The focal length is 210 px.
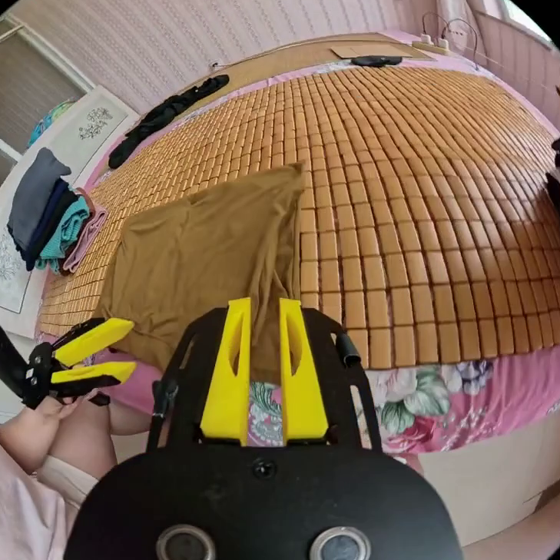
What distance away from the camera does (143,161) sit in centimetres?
67.5

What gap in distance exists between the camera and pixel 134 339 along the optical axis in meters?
0.305

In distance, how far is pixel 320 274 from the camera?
9.96 inches

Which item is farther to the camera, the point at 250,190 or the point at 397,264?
the point at 250,190

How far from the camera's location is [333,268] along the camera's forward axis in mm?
249

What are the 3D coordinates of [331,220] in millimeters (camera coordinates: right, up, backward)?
(68, 79, -277)

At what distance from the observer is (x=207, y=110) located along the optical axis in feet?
2.256

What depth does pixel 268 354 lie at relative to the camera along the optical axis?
0.749 feet

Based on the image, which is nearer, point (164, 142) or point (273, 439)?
point (273, 439)

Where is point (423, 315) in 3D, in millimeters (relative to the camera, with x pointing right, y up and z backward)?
(151, -33, -196)

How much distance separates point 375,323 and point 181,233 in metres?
0.334

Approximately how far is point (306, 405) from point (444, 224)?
0.914ft

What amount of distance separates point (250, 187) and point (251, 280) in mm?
156

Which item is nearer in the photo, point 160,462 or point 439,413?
point 160,462

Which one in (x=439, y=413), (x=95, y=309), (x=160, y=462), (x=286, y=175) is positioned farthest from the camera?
(x=95, y=309)

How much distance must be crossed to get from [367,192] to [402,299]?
0.159 metres

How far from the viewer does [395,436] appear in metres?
0.169

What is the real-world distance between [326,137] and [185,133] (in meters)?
0.576

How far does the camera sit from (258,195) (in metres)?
0.309

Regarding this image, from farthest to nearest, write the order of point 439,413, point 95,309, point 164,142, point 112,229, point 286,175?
1. point 164,142
2. point 112,229
3. point 95,309
4. point 286,175
5. point 439,413

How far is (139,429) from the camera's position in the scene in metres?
0.432

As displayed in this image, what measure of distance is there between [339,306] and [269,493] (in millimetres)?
207

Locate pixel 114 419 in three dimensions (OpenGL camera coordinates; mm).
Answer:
(-444, -368, -389)
